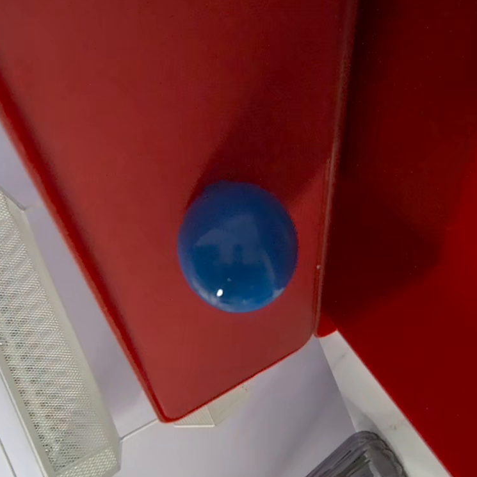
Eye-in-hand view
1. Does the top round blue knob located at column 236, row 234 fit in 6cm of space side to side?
yes
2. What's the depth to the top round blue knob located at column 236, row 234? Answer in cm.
approximately 10.4cm
